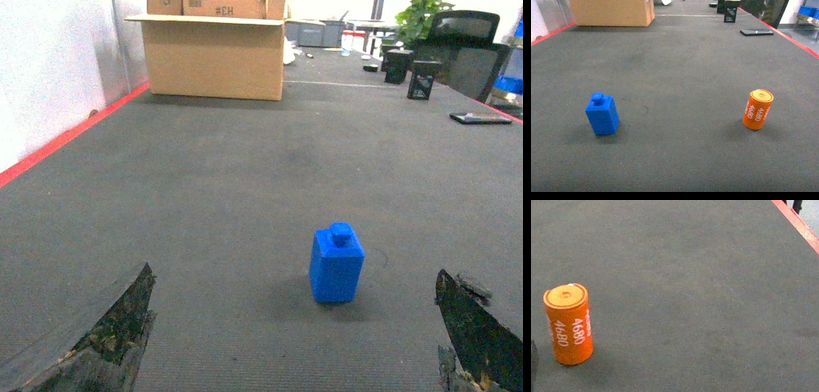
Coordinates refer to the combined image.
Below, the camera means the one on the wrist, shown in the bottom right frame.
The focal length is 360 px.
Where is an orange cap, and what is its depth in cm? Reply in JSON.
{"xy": [568, 322], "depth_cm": 36.2}
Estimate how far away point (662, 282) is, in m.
0.550
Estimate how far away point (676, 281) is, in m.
0.554
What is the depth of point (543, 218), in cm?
77.5
